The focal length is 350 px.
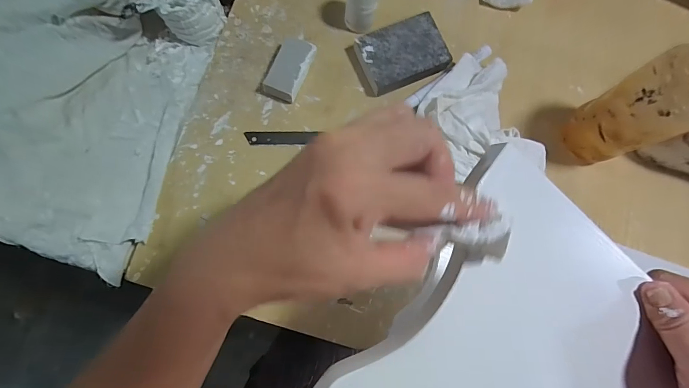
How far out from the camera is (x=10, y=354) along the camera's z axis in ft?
3.777

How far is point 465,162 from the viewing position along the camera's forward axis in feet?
1.236

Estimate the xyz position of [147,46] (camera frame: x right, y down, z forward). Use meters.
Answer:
(-0.240, -0.180, 0.422)

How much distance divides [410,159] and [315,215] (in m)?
0.054

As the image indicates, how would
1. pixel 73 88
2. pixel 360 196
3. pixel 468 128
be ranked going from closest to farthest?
pixel 360 196
pixel 468 128
pixel 73 88

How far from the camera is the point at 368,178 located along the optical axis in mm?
142

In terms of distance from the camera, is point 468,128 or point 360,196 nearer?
point 360,196

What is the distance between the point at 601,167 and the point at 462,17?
0.252 m

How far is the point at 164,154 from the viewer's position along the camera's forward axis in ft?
1.282

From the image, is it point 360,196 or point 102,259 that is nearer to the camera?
point 360,196

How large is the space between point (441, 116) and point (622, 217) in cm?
25.7

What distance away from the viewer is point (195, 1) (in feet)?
1.220

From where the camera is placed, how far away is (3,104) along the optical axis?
394 mm

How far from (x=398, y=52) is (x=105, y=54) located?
0.349m

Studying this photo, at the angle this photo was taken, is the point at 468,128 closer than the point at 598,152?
Yes

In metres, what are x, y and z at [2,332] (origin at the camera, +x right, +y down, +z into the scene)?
(-1.108, 0.448, 1.126)

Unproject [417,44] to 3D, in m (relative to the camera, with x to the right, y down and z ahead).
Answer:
(0.085, -0.176, 0.409)

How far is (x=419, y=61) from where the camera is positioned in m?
0.404

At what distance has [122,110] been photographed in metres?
0.414

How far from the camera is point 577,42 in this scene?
0.462 meters

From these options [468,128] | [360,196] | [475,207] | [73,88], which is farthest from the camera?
[73,88]

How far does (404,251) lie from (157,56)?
0.407 meters

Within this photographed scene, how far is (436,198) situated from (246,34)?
0.369m
